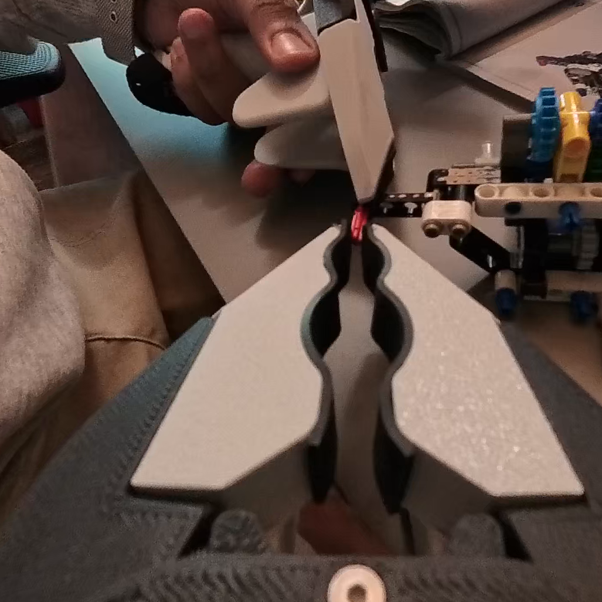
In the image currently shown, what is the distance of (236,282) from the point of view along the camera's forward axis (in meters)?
0.196

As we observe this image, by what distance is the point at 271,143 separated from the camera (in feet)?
0.651

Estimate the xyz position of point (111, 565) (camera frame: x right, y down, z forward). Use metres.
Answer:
(-0.022, 0.031, 0.062)

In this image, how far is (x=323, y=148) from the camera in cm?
18.9

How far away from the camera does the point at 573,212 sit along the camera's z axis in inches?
5.02

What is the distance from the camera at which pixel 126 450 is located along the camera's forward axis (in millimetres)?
75

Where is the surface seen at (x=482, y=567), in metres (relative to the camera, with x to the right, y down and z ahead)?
(0.020, 0.029, 0.052)

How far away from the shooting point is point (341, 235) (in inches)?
4.80

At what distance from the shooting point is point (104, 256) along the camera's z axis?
274 mm

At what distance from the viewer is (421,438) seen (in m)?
0.071

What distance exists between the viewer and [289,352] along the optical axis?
3.48 inches
